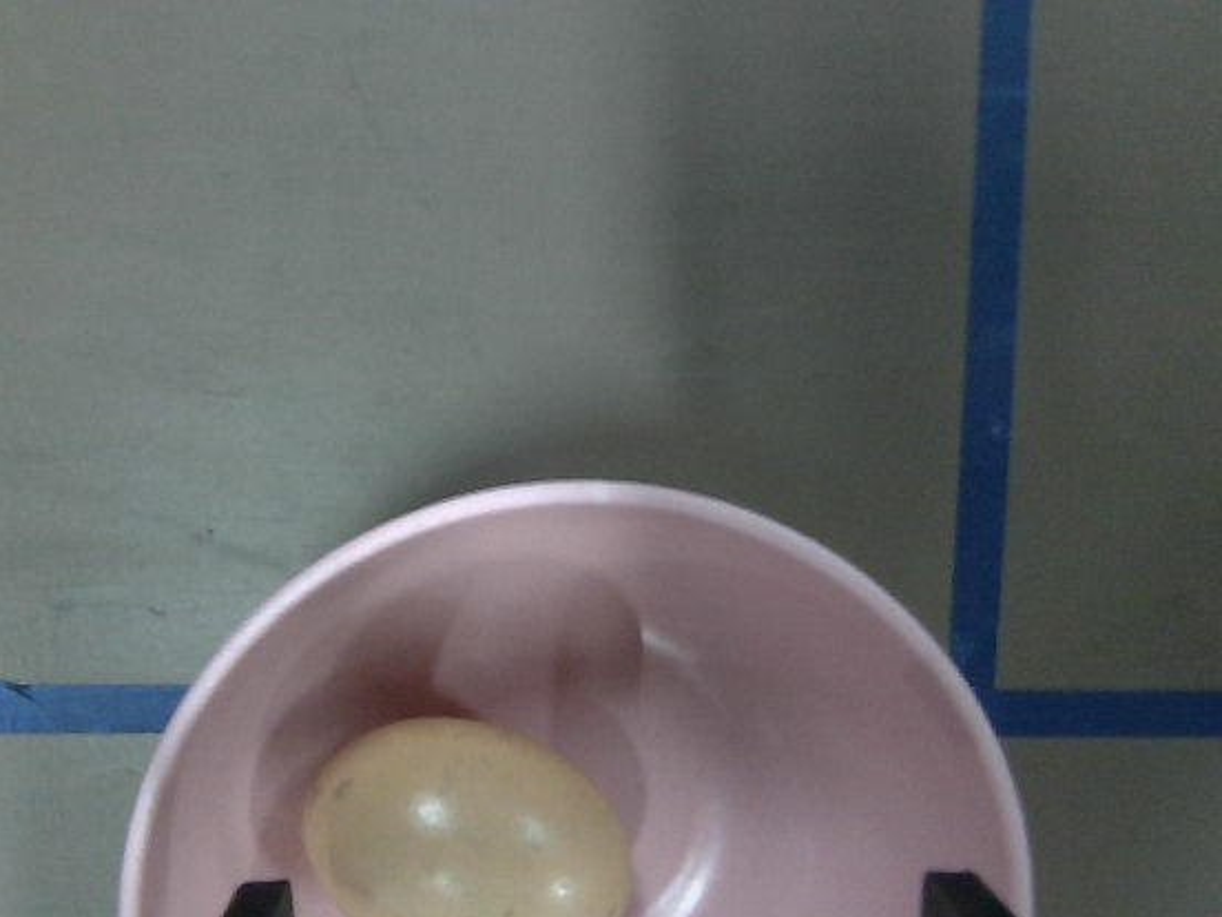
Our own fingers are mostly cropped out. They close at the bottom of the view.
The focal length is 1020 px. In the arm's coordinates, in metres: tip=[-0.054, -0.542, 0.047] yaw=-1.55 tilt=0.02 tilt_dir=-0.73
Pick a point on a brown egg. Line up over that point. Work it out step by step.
Brown egg: pixel (470, 851)
Going straight down, the gripper lands at: (591, 861)
Offset right in the image ≈ -0.021 m
Offset up in the image ≈ 0.002 m
Image right, in the arm's axes = (cos(yaw), sin(yaw)) = (cos(-1.55), sin(-1.55)) = (0.021, -1.000)
Image up, in the arm's axes = (-sin(yaw), cos(yaw)) = (1.000, 0.021)
Move = offset right * image right + offset up * image up = -0.021 * (0.021, -1.000) + 0.002 * (1.000, 0.021) = (0.002, 0.021) m
New position = tip + move = (-0.054, -0.542) + (0.002, 0.021) = (-0.052, -0.521) m
Length of the move = sqrt(0.002^2 + 0.021^2) = 0.021 m
Lined up to begin with (within 0.02 m)? 0.021 >= 0.02, so no
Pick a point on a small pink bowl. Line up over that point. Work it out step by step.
Small pink bowl: pixel (846, 663)
Going straight down, the gripper lands at: (591, 861)
Offset right in the image ≈ 0.040 m
Offset up in the image ≈ 0.035 m
Image right, in the arm's axes = (cos(yaw), sin(yaw)) = (cos(-1.55), sin(-1.55)) = (0.021, -1.000)
Image up, in the arm's axes = (-sin(yaw), cos(yaw)) = (1.000, 0.021)
Move = offset right * image right + offset up * image up = 0.040 * (0.021, -1.000) + 0.035 * (1.000, 0.021) = (0.036, -0.039) m
New position = tip + move = (-0.054, -0.542) + (0.036, -0.039) = (-0.018, -0.581) m
Length of the move = sqrt(0.036^2 + (-0.039)^2) = 0.053 m
Lined up to begin with (within 0.02 m)? 0.053 >= 0.02, so no
